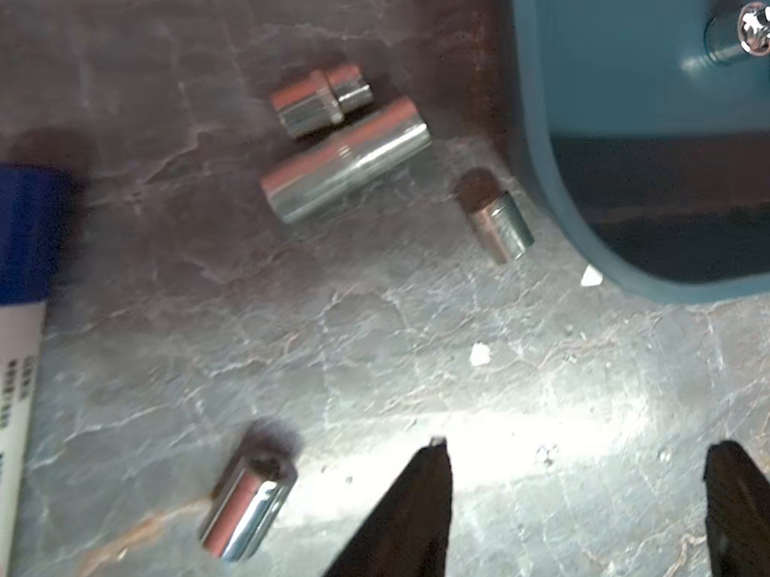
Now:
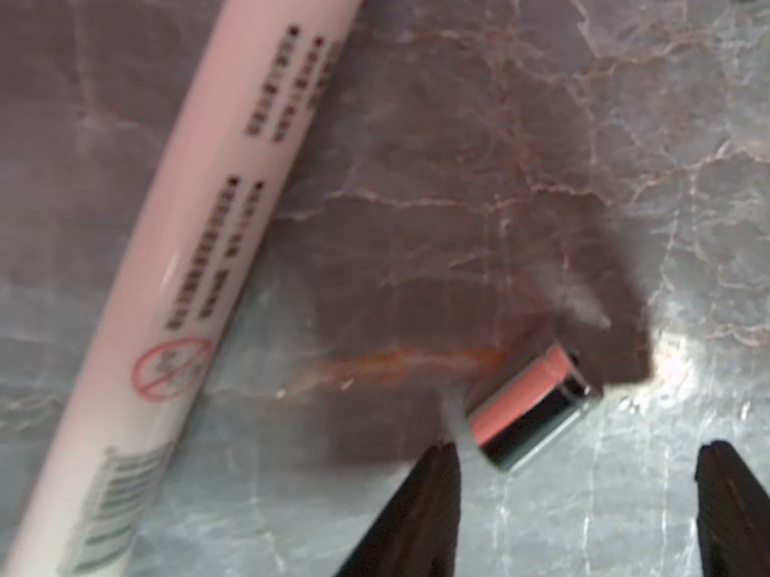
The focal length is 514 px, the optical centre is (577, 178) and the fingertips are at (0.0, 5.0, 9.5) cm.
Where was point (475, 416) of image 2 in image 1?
[208, 538]
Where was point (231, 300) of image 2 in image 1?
[7, 533]
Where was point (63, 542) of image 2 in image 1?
out of view
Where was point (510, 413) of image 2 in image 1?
[233, 526]
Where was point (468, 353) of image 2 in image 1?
[206, 496]
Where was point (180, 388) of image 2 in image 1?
out of view
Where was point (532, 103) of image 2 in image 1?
[189, 327]
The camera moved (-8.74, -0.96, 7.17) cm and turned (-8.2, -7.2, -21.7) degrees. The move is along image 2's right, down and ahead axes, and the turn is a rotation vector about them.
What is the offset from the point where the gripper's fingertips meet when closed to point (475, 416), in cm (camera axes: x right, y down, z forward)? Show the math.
In image 1: (208, 538)
Lens distortion: small
Corrected for the turn = (208, 538) rotated by (8.2, 7.2, 21.7) degrees = (240, 292)
Shift in x = 240 − 475 = -235 px
Pixels from centre = 240 − 577 = -337 px
Depth = (focal length × move right − pixels from centre × move ahead) / shift = (514 × (-8.74) − (-337) × 7.17) / (-235) = (-4492.36 − (-2416.29)) / (-235) = -2076.07 / (-235) = 8.8 cm
Right of the camera ≈ -1.7 cm
Down from the camera ≈ 3.8 cm
From the fingertips = (right, down, depth) − fingertips = (-1.7, 3.8, 8.8) − (0.0, 5.0, 9.5) = (-1.7, -1.2, -0.7) cm
Between the fingers? maybe
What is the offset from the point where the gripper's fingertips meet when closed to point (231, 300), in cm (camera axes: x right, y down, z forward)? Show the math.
In image 1: (7, 533)
Lens distortion: small
Corrected for the turn = (7, 533) rotated by (8.2, 7.2, 21.7) degrees = (97, 222)
Shift in x = 97 − 231 = -134 px
Pixels from centre = 97 − 577 = -480 px
Depth = (focal length × move right − pixels from centre × move ahead) / shift = (514 × (-8.74) − (-480) × 7.17) / (-134) = (-4492.36 − (-3441.6)) / (-134) = -1050.76 / (-134) = 7.8 cm
Right of the camera = (x − centre x) × depth / focal length = (231 − 577) × 7.8 / 514 = -5.3 cm
Down from the camera = (y − centre y) × depth / focal length = (300 − 178) × 7.8 / 514 = 1.9 cm
From the fingertips = (right, down, depth) − fingertips = (-5.3, 1.9, 7.8) − (0.0, 5.0, 9.5) = (-5.3, -3.1, -1.7) cm
Between the fingers? no
